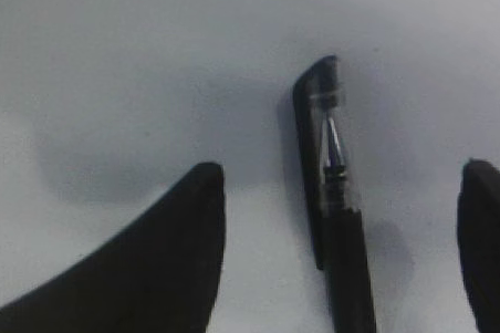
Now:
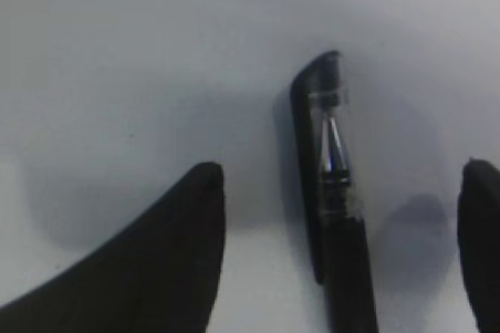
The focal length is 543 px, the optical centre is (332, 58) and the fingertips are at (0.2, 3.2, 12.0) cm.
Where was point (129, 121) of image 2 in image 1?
[142, 111]
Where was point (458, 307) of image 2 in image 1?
[447, 294]
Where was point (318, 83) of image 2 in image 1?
[318, 86]
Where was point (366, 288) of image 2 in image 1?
[363, 277]
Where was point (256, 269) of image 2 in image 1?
[258, 249]
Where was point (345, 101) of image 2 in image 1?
[343, 102]
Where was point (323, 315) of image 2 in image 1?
[323, 300]
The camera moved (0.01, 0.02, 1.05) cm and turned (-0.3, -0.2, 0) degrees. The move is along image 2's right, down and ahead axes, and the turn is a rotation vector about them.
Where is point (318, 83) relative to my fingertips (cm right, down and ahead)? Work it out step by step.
In image 1: (318, 86)
Lens distortion: small
Without the rotation = (318, 86) rotated by (0.3, 0.2, 0) degrees = (320, 83)
Shift in x = 320 − 318 = 2 px, too small to triangulate
Depth ≈ 12.1 cm
Right of the camera = (x − centre x) × depth ÷ focal length = (318 − 332) × 12.1 ÷ 543 = -0.3 cm
Down from the camera = (y − centre y) × depth ÷ focal length = (83 − 58) × 12.1 ÷ 543 = 0.6 cm
From the fingertips = (right, down, depth) − fingertips = (-0.3, 0.6, 12.1) − (0.2, 3.2, 12.0) = (-0.5, -2.6, 0.1) cm
If I closed now, would that point be between the fingertips? no
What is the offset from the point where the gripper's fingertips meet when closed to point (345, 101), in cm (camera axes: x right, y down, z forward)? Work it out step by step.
In image 1: (343, 102)
Lens distortion: small
Without the rotation = (343, 102) rotated by (0.3, 0.2, 0) degrees = (345, 99)
Shift in y = 99 − 101 = -2 px, too small to triangulate
Depth ≈ 12.5 cm
Right of the camera = (x − centre x) × depth ÷ focal length = (345 − 332) × 12.5 ÷ 543 = 0.3 cm
Down from the camera = (y − centre y) × depth ÷ focal length = (101 − 58) × 12.5 ÷ 543 = 1.0 cm
From the fingertips = (right, down, depth) − fingertips = (0.3, 1.0, 12.5) − (0.2, 3.2, 12.0) = (0.1, -2.2, 0.5) cm
If I closed now, would that point be between the fingertips? no
